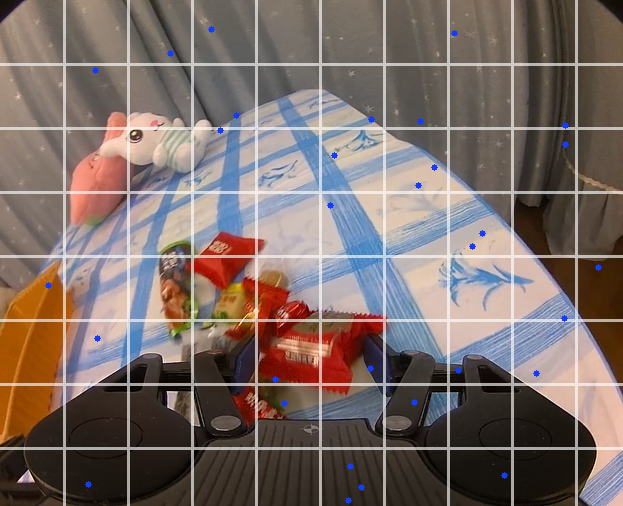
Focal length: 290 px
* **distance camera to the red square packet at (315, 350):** 13.1 centimeters.
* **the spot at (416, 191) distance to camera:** 24.9 centimeters.
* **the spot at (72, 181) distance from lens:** 43.4 centimeters.
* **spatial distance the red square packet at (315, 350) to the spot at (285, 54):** 73.0 centimeters.
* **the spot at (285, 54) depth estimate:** 58.0 centimeters.
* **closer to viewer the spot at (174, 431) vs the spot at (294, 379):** The spot at (174, 431).
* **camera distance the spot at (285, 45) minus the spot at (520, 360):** 43.2 centimeters.
